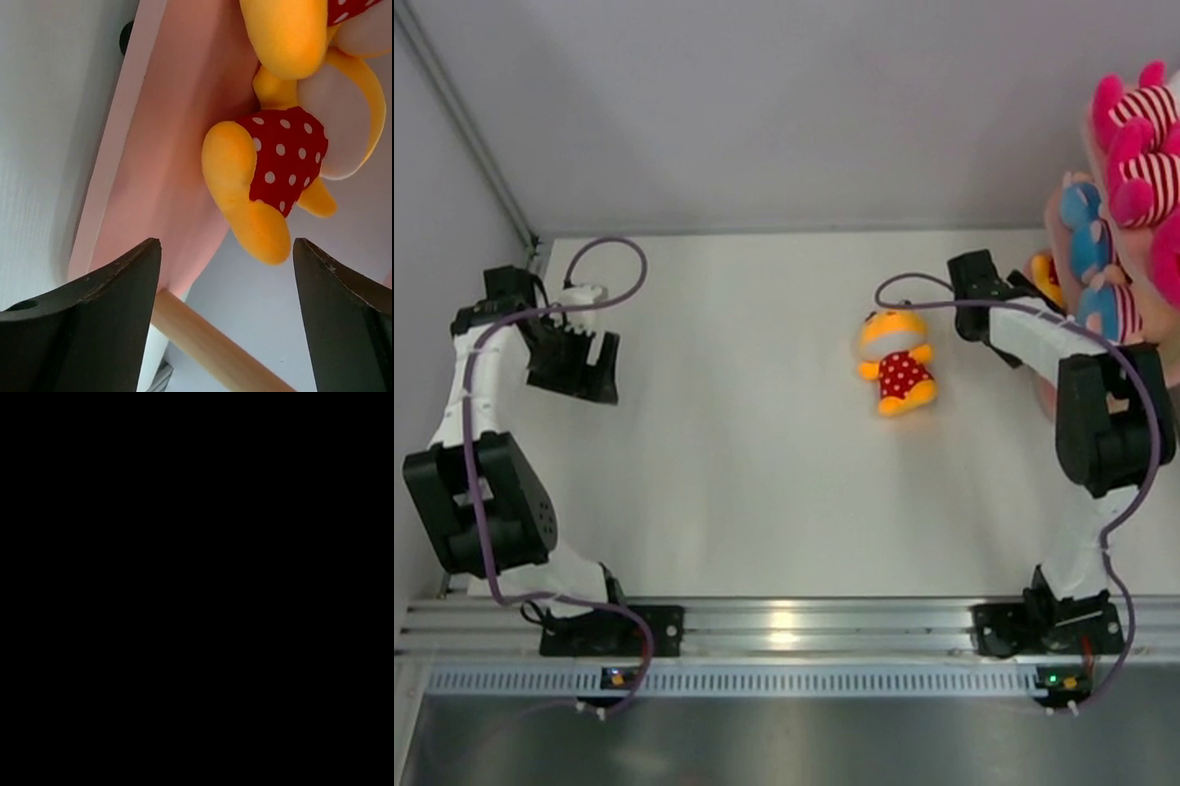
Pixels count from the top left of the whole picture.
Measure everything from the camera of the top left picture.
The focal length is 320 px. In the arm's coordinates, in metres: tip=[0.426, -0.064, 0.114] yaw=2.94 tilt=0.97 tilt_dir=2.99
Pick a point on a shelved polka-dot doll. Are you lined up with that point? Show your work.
Shelved polka-dot doll: pixel (287, 159)
Going straight down, the gripper lands at: (130, 186)
Gap right in the image ≈ 0.085 m
Gap up in the image ≈ -0.014 m, ignoring height (the point only appears above the landing spot because of the viewpoint)
Image right, in the arm's axes = (cos(yaw), sin(yaw)) = (cos(2.94), sin(2.94)) = (-0.980, 0.200)
Image up, in the arm's axes = (-sin(yaw), cos(yaw)) = (-0.200, -0.980)
Move = gap right × image right + gap up × image up = 0.085 × (-0.980, 0.200) + (-0.014) × (-0.200, -0.980) = (-0.081, 0.031) m
Target = tip + move = (0.426, -0.064) + (-0.081, 0.031) = (0.345, -0.033) m
Distance to move = √((-0.081)² + 0.031²) = 0.087 m
Lined up (within 0.02 m)? 0.087 ≥ 0.02, so no
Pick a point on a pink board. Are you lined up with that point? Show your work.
Pink board: pixel (178, 122)
Going straight down, the gripper lands at: (130, 186)
Gap right in the image ≈ 0.038 m
Gap up in the image ≈ 0.021 m
Image right, in the arm's axes = (cos(yaw), sin(yaw)) = (cos(2.94), sin(2.94)) = (-0.980, 0.200)
Image up, in the arm's axes = (-sin(yaw), cos(yaw)) = (-0.200, -0.980)
Move = gap right × image right + gap up × image up = 0.038 × (-0.980, 0.200) + 0.021 × (-0.200, -0.980) = (-0.041, -0.013) m
Target = tip + move = (0.426, -0.064) + (-0.041, -0.013) = (0.385, -0.077) m
Distance to move = √((-0.041)² + (-0.013)²) = 0.043 m
Lined up (within 0.02 m)? 0.043 ≥ 0.02, so no
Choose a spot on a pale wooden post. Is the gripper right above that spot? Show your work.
Pale wooden post: pixel (210, 347)
Going straight down, the gripper lands at: (130, 186)
Gap right in the image ≈ -0.011 m, ignoring height (the point only appears right of the landing spot because of the viewpoint)
Gap up in the image ≈ -0.135 m
Image right, in the arm's axes = (cos(yaw), sin(yaw)) = (cos(2.94), sin(2.94)) = (-0.980, 0.200)
Image up, in the arm's axes = (-sin(yaw), cos(yaw)) = (-0.200, -0.980)
Move = gap right × image right + gap up × image up = -0.011 × (-0.980, 0.200) + (-0.135) × (-0.200, -0.980) = (0.038, 0.130) m
Target = tip + move = (0.426, -0.064) + (0.038, 0.130) = (0.464, 0.066) m
Distance to move = √(0.038² + 0.130²) = 0.135 m
Lined up (within 0.02 m)? 0.135 ≥ 0.02, so no
